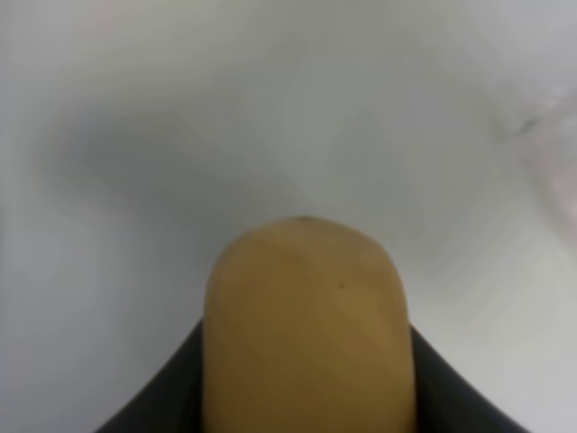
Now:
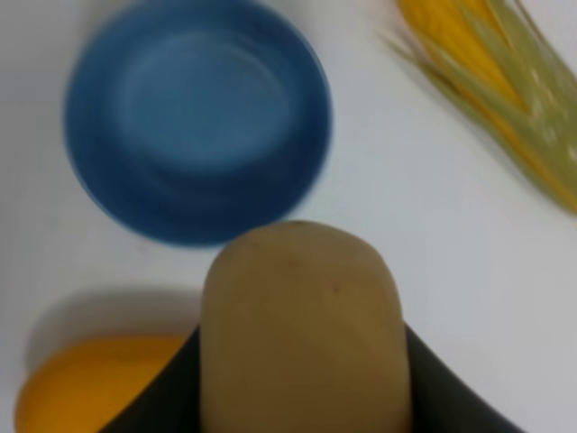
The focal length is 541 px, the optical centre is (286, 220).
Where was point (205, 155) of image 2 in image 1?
out of view
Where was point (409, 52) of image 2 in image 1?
out of view
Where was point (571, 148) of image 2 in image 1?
out of view
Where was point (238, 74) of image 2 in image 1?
out of view
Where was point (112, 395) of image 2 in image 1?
out of view
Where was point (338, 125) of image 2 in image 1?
out of view
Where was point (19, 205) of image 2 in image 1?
out of view
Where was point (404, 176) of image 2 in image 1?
out of view
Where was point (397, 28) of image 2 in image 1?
out of view
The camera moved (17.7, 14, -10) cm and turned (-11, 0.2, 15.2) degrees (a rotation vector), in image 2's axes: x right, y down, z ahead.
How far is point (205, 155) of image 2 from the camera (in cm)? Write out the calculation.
In image 1: out of view, so can't triangulate
Depth ≈ 27.9 cm
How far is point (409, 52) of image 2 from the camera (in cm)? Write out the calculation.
In image 1: out of view, so can't triangulate
Depth ≈ 28.4 cm
